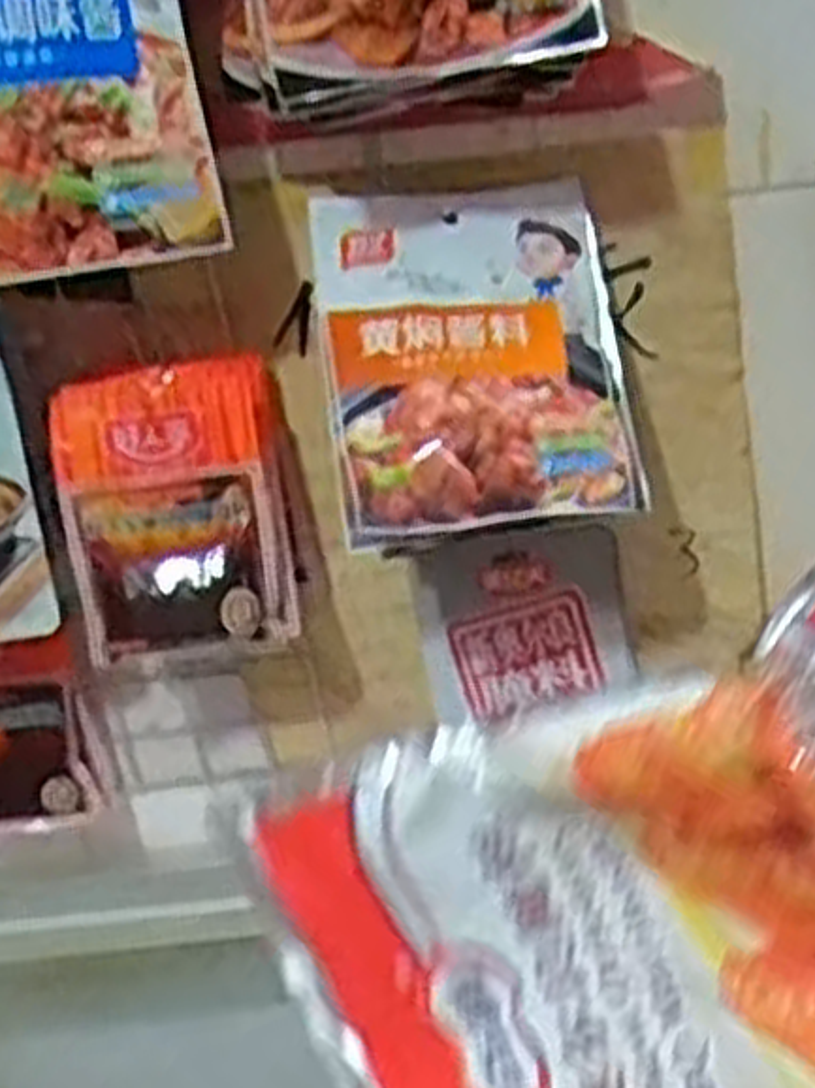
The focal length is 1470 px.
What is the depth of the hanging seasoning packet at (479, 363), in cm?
83.6
